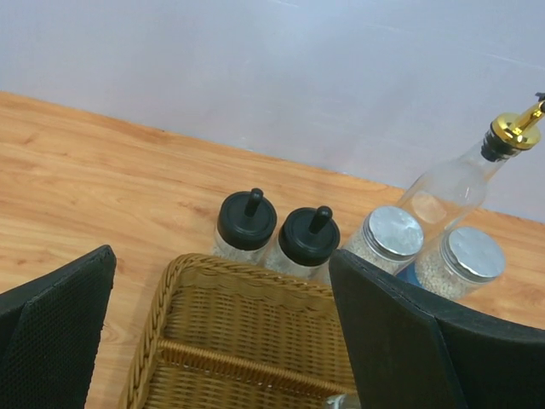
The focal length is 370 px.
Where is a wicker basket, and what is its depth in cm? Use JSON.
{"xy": [266, 336], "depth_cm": 42.3}
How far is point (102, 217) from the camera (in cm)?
48.5
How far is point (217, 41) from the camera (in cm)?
45.4
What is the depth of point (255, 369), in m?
0.348
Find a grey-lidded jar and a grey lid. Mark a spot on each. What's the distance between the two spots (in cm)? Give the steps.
Grey-lidded jar: pixel (461, 262), depth ≈ 34.7 cm
Grey lid: pixel (393, 226), depth ≈ 35.8 cm
Offset across the image ≈ 6.9 cm
Depth offset = 35.8 - 34.7 = 1.1 cm
Distance = √(offset across the image² + depth offset²) = √(6.9² + 1.1²) = 7.0 cm
